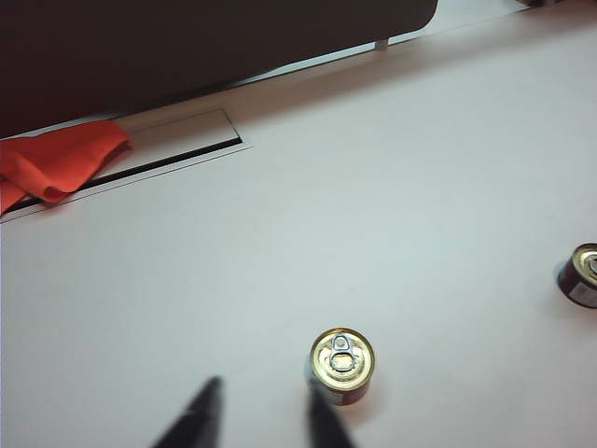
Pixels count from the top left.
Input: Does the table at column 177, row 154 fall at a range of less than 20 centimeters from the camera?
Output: No
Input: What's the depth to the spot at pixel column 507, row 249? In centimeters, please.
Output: 47.2
